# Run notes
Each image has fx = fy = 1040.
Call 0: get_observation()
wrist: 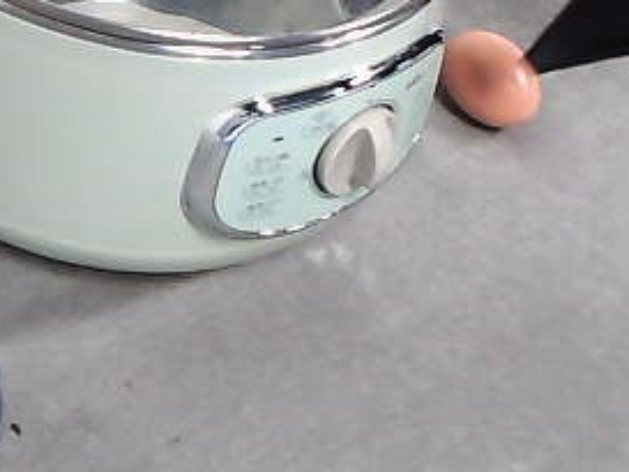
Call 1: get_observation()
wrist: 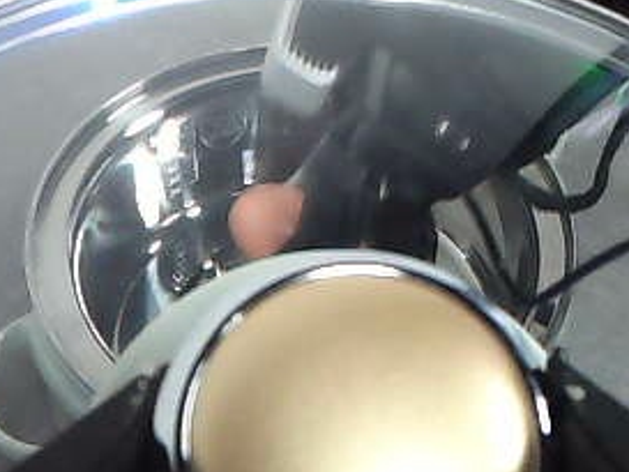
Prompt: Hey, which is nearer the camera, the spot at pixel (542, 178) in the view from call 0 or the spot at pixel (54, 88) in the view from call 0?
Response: The spot at pixel (54, 88) in the view from call 0

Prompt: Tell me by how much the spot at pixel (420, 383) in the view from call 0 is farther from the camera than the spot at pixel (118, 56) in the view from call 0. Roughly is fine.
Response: 0.11 m

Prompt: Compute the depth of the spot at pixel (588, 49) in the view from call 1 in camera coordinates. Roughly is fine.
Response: 0.20 m

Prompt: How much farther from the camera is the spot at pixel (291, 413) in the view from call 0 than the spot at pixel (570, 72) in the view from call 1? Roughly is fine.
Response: 0.21 m

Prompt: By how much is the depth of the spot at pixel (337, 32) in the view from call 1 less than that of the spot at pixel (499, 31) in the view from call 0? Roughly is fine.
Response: 0.40 m

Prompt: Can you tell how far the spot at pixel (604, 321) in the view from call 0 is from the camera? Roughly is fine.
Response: 0.48 m

